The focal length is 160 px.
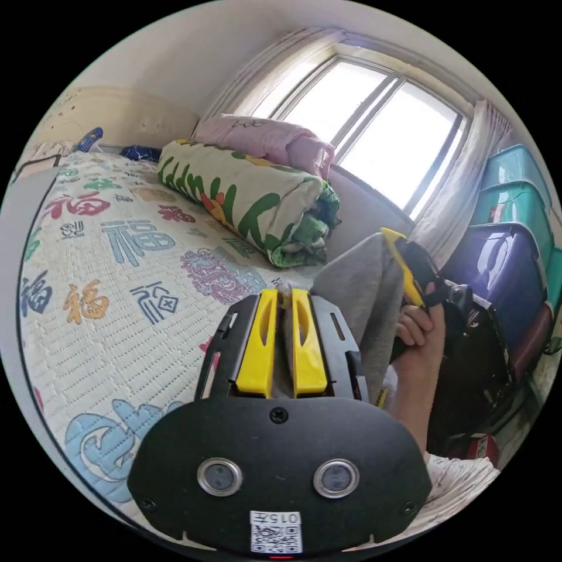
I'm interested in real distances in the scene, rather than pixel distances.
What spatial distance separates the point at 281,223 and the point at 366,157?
1.079 m

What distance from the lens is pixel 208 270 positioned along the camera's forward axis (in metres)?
0.284

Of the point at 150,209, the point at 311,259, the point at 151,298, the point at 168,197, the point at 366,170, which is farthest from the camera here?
the point at 366,170

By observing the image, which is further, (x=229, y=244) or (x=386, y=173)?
(x=386, y=173)

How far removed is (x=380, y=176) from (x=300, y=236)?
937 millimetres

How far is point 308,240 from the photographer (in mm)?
520

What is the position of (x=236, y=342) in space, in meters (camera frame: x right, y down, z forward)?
(-0.024, 0.028, 0.078)

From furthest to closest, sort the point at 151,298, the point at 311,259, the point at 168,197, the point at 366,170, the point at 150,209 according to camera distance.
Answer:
the point at 366,170 > the point at 311,259 > the point at 168,197 > the point at 150,209 > the point at 151,298

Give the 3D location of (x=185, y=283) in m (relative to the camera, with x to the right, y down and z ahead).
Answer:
(-0.150, -0.006, 0.224)

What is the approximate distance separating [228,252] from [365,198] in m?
0.801

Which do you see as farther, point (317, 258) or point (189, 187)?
point (317, 258)

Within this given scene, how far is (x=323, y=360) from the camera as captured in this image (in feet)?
0.237

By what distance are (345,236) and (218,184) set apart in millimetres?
687

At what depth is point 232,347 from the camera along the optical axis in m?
0.075

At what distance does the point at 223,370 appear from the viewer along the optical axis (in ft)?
0.211

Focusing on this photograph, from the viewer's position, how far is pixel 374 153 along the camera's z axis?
84.1 centimetres

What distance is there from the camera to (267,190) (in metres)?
0.391

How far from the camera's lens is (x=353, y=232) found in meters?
0.829

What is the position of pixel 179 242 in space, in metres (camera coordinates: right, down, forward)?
(-0.217, -0.092, 0.292)

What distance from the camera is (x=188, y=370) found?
136 mm

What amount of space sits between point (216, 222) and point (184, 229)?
18.0 centimetres

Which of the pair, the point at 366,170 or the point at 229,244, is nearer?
the point at 229,244

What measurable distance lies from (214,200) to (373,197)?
0.804 metres
